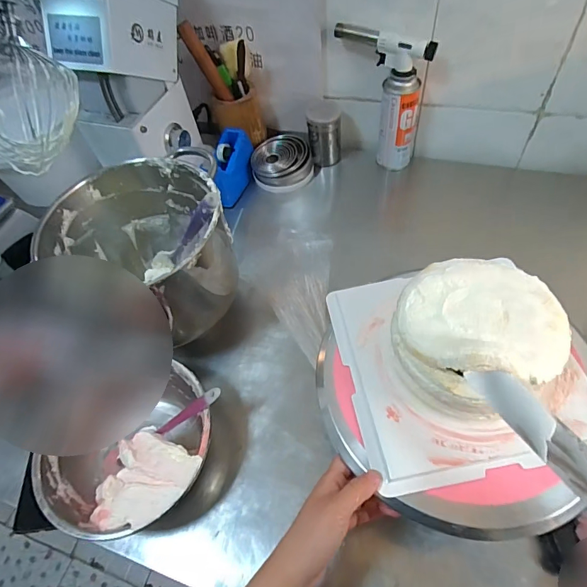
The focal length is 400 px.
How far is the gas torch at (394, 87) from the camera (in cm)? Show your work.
Opposite edges: (385, 32), (386, 169)
Physical size ≈ 25.1 cm
Apparent size = sqrt((386 - 385)^2 + (169 - 32)^2) = 137 px
Depth = focal length * physical size / apparent size = 400 * 25.1 / 137 = 73.3 cm
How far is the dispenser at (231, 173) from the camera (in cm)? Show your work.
Opposite edges: (235, 128), (230, 208)
Physical size ≈ 15.9 cm
Apparent size = sqrt((235 - 230)^2 + (208 - 128)^2) = 80 px
Depth = focal length * physical size / apparent size = 400 * 15.9 / 80 = 79.5 cm
